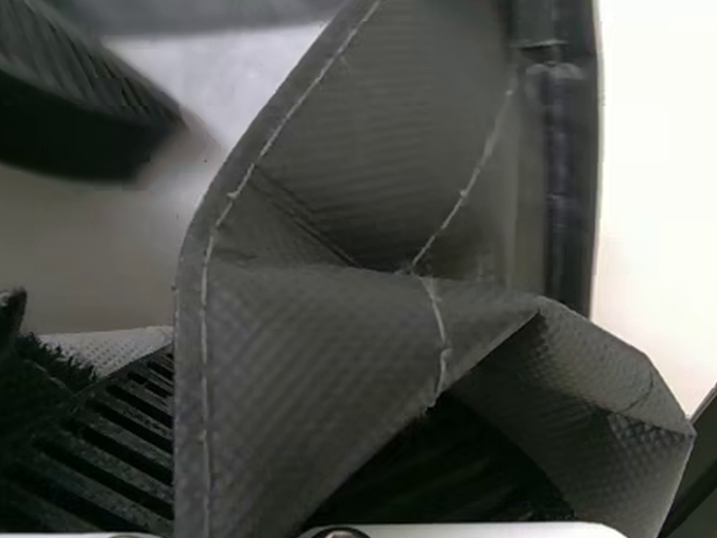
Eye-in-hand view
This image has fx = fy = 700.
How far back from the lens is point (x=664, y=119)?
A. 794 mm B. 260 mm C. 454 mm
B

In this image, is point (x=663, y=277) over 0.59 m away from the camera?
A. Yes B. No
B

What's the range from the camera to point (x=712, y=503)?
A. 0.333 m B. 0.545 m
A

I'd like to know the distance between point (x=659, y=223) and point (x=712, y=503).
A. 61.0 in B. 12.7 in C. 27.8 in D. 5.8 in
D

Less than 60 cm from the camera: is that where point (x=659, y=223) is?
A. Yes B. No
A

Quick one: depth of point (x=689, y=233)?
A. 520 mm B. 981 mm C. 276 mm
C

